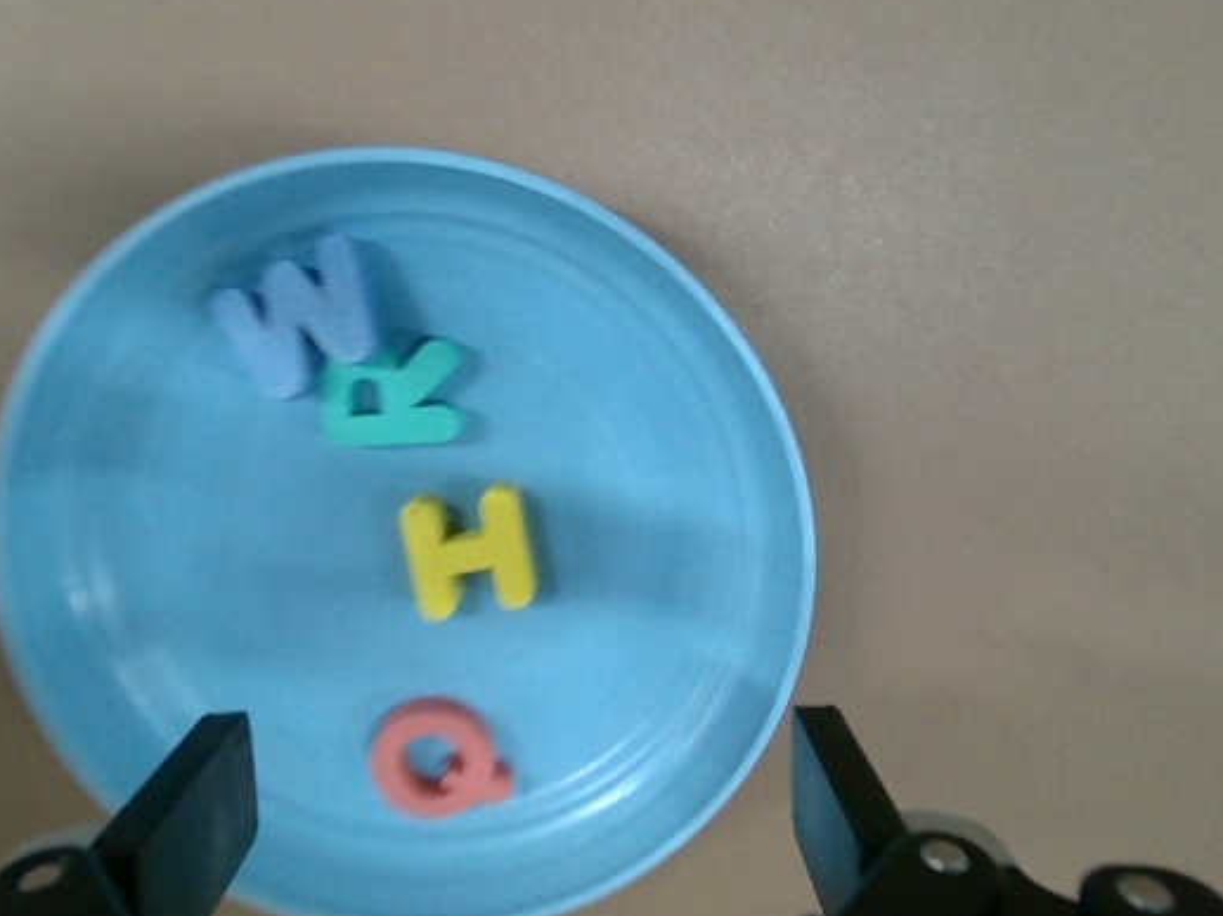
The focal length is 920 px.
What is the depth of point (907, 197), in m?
0.22
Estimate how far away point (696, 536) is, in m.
0.23
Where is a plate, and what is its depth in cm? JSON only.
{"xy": [154, 547], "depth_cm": 23.7}
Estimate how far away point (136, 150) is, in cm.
22.5
